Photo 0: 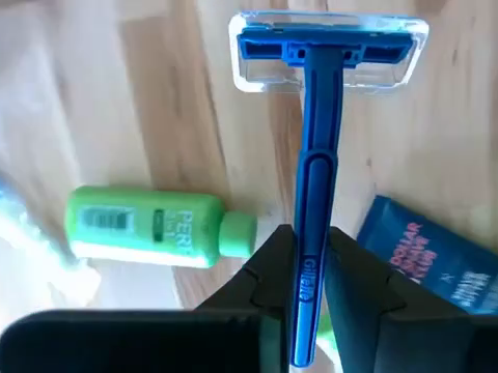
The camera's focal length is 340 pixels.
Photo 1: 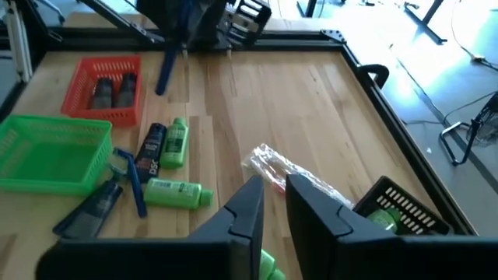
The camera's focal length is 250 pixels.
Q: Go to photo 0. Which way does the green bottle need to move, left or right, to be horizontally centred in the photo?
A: Right.
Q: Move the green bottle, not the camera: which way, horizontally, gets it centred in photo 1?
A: Right.
